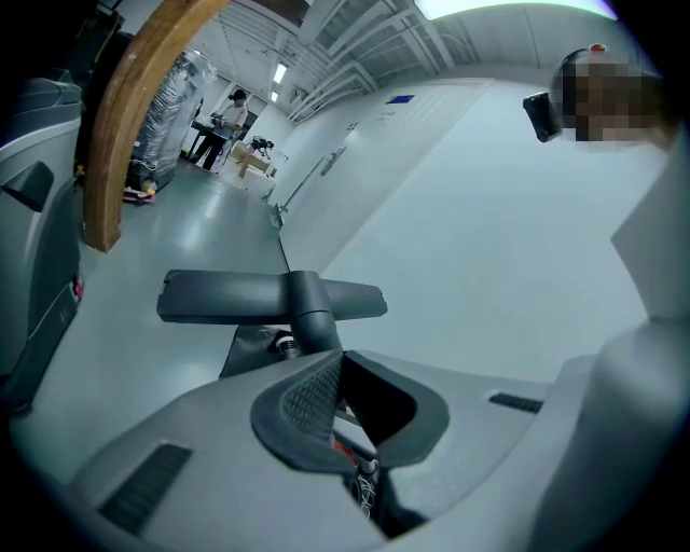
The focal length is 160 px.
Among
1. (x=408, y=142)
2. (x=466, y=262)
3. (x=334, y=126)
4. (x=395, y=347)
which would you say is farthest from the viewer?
(x=334, y=126)

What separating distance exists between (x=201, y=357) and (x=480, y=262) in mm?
1093

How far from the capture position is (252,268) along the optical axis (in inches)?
43.57

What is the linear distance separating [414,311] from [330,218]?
33.28 inches

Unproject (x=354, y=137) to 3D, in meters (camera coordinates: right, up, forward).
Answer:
(0.094, 1.284, 1.273)

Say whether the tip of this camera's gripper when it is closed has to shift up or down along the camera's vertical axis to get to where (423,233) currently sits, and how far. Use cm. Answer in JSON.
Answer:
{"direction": "up", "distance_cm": 22.2}

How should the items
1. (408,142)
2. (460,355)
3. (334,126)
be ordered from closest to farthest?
(460,355) → (408,142) → (334,126)

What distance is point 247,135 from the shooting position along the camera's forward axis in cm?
448.1

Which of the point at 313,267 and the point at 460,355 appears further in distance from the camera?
the point at 313,267

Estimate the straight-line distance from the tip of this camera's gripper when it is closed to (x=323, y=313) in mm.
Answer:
43

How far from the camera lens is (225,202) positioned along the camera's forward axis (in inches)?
63.61

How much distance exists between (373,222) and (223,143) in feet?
10.362

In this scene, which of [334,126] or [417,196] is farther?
[334,126]

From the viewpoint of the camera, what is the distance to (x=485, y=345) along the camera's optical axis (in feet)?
1.277

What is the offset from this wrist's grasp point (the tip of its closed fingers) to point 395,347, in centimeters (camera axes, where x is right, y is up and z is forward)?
(19.2, -24.1, 48.1)

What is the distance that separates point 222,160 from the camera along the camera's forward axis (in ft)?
8.523

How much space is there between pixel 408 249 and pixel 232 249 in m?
1.223

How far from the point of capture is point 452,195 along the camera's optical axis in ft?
1.907

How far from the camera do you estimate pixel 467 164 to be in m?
0.551

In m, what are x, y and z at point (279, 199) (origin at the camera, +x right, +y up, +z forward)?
(-1.030, 1.172, 2.375)

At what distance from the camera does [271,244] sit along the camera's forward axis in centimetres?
153.8

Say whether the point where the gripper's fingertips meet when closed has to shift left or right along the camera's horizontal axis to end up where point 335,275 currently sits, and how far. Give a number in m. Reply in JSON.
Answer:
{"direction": "left", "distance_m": 0.056}

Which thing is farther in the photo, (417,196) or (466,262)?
(417,196)

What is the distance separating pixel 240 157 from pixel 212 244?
588.1 cm

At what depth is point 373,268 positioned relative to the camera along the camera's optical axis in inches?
30.12

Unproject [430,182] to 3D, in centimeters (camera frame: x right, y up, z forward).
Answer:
(41.3, 43.2, 66.5)

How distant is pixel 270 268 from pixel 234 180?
3190mm
